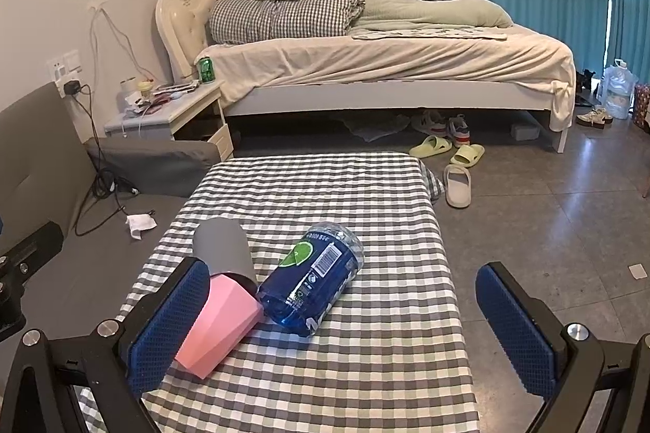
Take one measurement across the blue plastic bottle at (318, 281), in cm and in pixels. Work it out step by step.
Physical size: about 6.5 cm
Edge pixels: (284, 258), (339, 296)
Size in pixels = sqrt((339 - 284)^2 + (296 - 258)^2) = 67 px
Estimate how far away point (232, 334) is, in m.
0.251
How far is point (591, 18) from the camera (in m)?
2.317
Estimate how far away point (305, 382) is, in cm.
24.2
